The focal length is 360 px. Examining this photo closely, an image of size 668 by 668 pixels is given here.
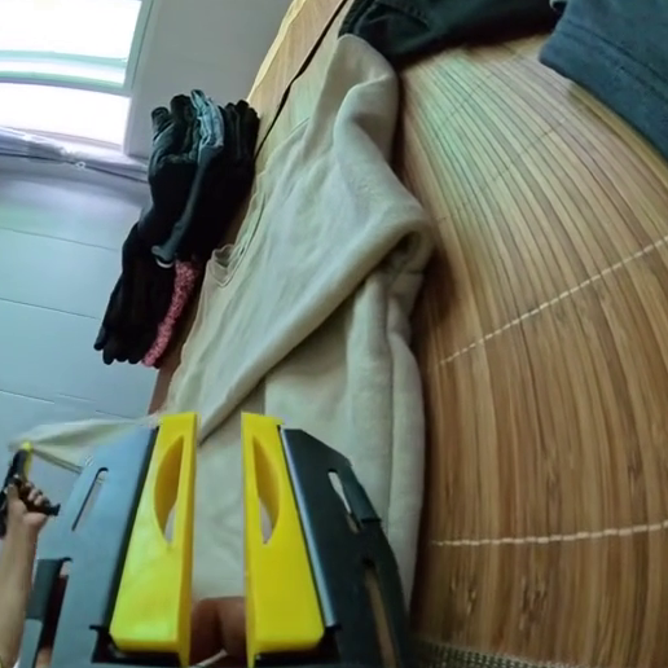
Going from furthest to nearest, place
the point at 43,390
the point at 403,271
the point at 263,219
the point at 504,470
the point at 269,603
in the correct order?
the point at 43,390
the point at 263,219
the point at 403,271
the point at 504,470
the point at 269,603

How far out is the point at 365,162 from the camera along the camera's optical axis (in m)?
0.17

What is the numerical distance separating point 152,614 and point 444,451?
9.3cm

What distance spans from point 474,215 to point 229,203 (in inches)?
22.50

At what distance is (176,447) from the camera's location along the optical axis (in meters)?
0.09

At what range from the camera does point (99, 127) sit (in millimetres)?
1733

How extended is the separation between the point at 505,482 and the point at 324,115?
10.84 inches

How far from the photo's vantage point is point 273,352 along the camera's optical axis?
20.4cm

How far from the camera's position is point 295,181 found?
29.3 cm

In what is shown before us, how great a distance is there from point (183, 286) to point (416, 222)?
73.6 cm

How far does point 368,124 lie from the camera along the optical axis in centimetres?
19.3

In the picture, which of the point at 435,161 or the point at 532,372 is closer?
the point at 532,372

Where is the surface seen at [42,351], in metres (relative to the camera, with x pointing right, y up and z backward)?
(-1.296, -0.002, -1.291)

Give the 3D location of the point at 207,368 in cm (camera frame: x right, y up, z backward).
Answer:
(-14.4, -3.6, -40.2)

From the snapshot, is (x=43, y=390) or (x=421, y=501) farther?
(x=43, y=390)

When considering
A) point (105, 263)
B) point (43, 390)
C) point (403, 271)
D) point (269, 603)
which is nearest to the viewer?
point (269, 603)

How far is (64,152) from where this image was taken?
1603 millimetres

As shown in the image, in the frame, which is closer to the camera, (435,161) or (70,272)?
(435,161)

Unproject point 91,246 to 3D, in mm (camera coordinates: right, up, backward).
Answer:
(-1246, 551, -1671)

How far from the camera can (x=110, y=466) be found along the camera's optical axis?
76 mm

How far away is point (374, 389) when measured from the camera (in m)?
0.13

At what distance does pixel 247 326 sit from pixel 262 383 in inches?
3.54

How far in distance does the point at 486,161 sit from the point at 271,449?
0.14 metres
